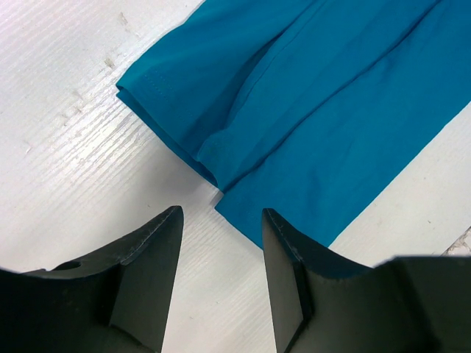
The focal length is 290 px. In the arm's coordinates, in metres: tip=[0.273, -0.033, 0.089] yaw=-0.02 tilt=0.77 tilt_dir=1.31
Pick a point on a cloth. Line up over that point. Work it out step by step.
Cloth: at (298, 103)
Going straight down, the gripper lands at: (204, 190)
Gap right in the image ≈ 0.072 m
Gap up in the image ≈ 0.066 m
Image right, in the arm's axes = (cos(yaw), sin(yaw)) = (cos(-0.02), sin(-0.02)) = (1.000, -0.020)
Image up, in the arm's axes = (-sin(yaw), cos(yaw)) = (0.020, 1.000)
Move = gap right * image right + gap up * image up = 0.072 * (1.000, -0.020) + 0.066 * (0.020, 1.000) = (0.073, 0.065) m
New position = tip + move = (0.273, -0.033) + (0.073, 0.065) = (0.346, 0.032) m
Length of the move = sqrt(0.073^2 + 0.065^2) = 0.098 m
Lined up before the move (within 0.02 m)? 0.098 >= 0.02, so no
